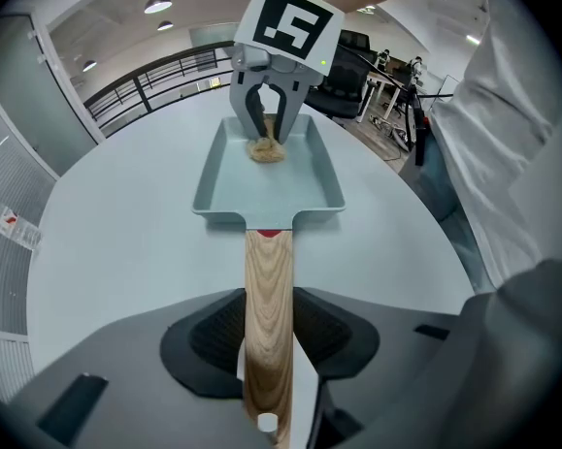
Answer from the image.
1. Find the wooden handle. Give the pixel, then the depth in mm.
column 268, row 308, 96 millimetres
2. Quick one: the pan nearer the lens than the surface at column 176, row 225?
No
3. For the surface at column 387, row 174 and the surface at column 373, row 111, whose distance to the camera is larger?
surface at column 373, row 111
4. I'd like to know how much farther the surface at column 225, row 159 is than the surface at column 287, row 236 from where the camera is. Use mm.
95
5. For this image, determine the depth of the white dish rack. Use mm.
Can't see any white dish rack
